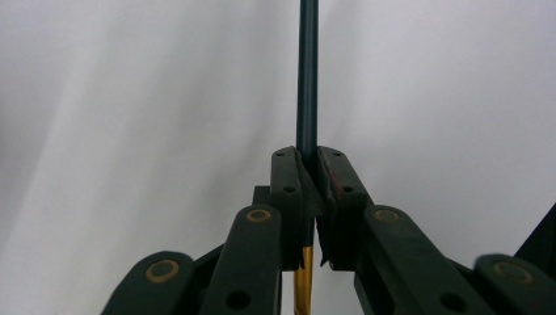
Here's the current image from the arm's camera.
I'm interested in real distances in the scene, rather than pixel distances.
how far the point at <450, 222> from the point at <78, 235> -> 20.1 cm
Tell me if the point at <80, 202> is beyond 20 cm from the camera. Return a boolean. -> False
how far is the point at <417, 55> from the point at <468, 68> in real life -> 2.5 cm
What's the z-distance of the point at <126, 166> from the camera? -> 14.6 cm
